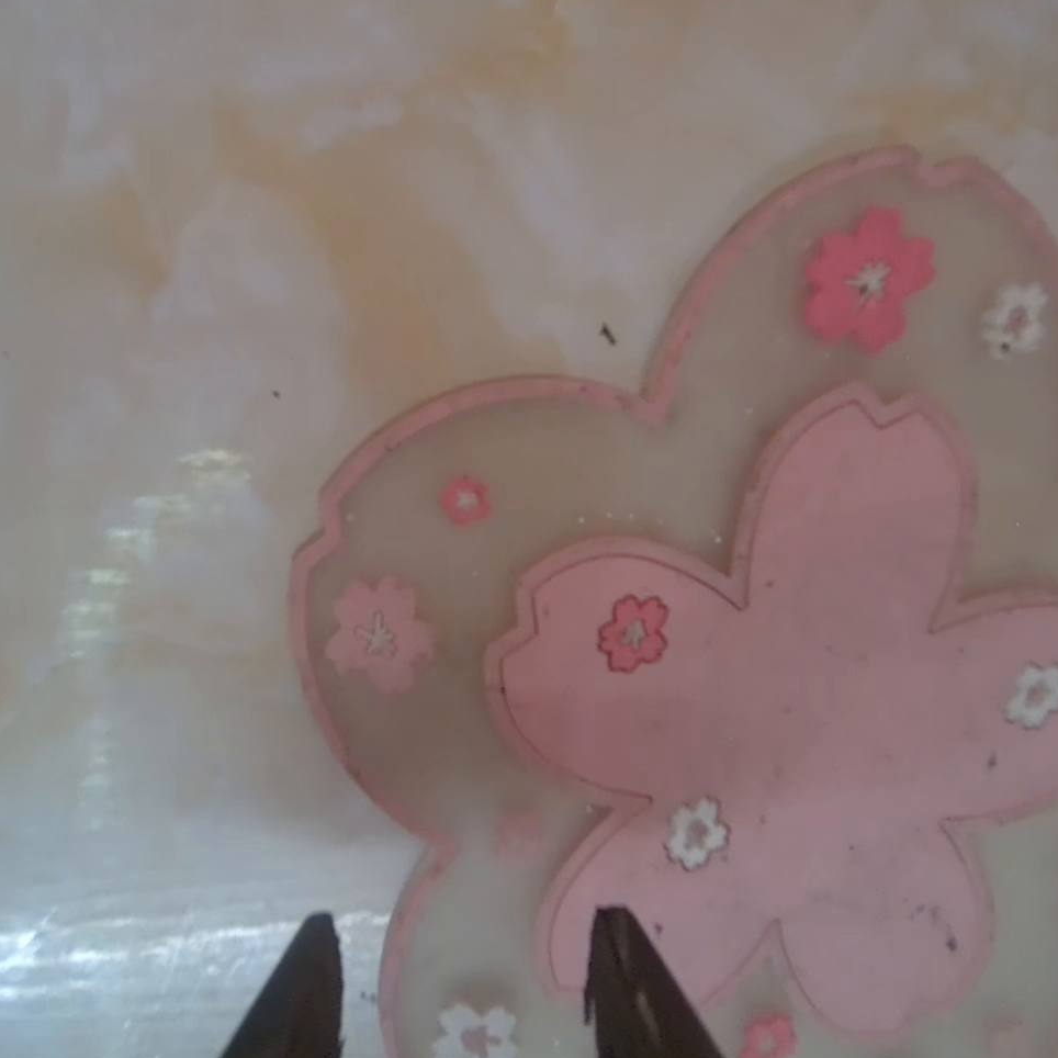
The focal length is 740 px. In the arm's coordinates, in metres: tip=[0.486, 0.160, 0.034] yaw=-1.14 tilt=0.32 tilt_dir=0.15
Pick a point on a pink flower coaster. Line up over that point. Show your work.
Pink flower coaster: at (803, 678)
Spot straight below the gripper: (446, 869)
Offset right in the picture: about 0.054 m
Offset up in the picture: about 0.027 m
Picture right, in the arm's axes = (cos(yaw), sin(yaw)) = (cos(-1.14), sin(-1.14)) = (0.418, -0.909)
Picture up, in the arm's axes = (-sin(yaw), cos(yaw)) = (0.909, 0.418)
Move = offset right * picture right + offset up * picture up = 0.054 * (0.418, -0.909) + 0.027 * (0.909, 0.418) = (0.047, -0.038) m
Target = tip + move = (0.486, 0.160) + (0.047, -0.038) = (0.533, 0.122) m
Distance to move = sqrt(0.047^2 + (-0.038)^2) = 0.060 m
Lined up before moving (within 0.02 m)? 0.060 >= 0.02, so no
